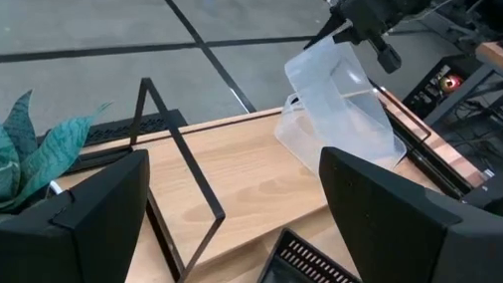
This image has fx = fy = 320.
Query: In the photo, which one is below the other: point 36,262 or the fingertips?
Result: point 36,262
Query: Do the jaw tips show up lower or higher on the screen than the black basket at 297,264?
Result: higher
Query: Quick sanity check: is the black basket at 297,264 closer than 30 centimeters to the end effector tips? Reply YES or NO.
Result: NO
